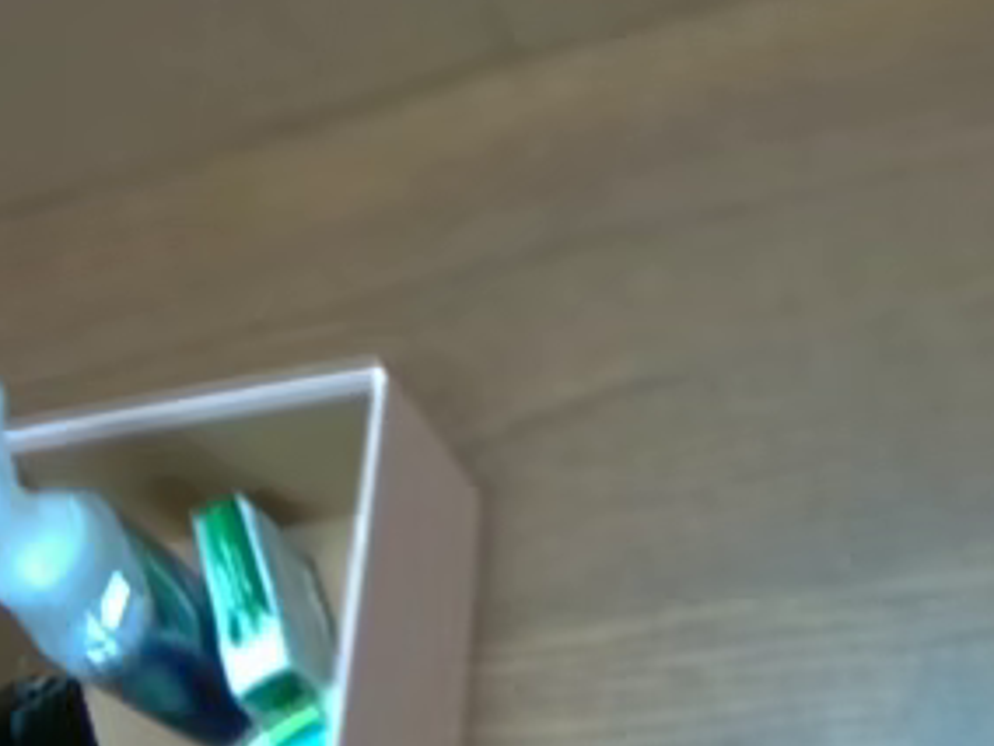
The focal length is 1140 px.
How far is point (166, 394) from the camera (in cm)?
60.4
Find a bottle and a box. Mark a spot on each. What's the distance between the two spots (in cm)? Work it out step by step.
Bottle: pixel (103, 593), depth ≈ 39.9 cm
Box: pixel (313, 439), depth ≈ 47.1 cm
Gap across the image ≈ 7.3 cm
Depth gap = 47.1 - 39.9 = 7.2 cm
Distance = sqrt(gap across the image^2 + depth gap^2) = sqrt(7.3^2 + 7.2^2) = 10.3 cm
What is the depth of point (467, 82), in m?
0.696
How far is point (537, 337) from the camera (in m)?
0.557
